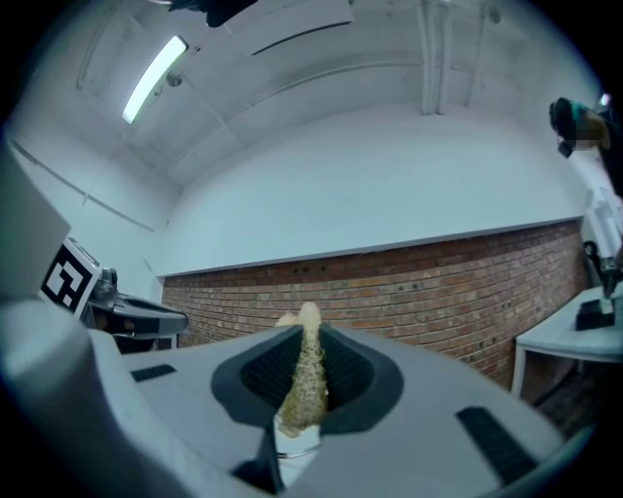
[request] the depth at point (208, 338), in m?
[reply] Approximately 1.028m.
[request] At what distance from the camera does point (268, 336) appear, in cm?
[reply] Estimated at 8.7cm.
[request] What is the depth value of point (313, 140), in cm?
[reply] Maybe 119.2cm.
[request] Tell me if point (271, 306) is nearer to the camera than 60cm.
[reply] no
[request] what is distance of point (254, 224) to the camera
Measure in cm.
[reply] It's about 106.0cm away.
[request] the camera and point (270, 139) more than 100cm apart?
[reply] yes
